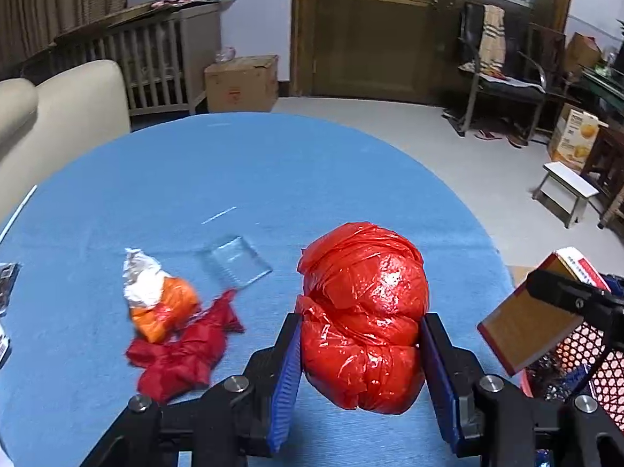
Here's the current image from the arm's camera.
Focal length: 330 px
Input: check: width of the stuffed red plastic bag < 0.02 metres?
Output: No.
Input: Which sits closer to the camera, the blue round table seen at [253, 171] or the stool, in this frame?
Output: The blue round table.
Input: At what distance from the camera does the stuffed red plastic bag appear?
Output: 0.111 metres.
